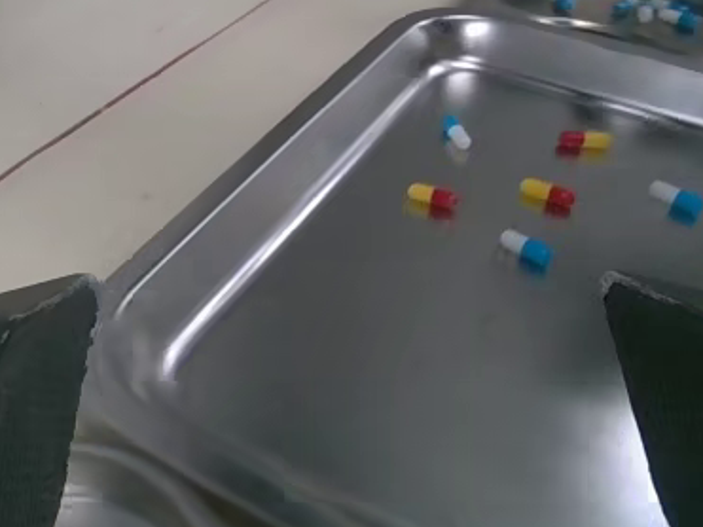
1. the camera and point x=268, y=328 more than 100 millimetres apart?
yes
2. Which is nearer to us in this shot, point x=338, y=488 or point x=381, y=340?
point x=338, y=488
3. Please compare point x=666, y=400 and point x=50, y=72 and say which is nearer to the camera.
point x=666, y=400
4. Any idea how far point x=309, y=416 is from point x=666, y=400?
about 157 millimetres
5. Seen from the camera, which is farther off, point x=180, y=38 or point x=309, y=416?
point x=180, y=38
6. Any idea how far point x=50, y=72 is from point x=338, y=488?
about 273 millimetres
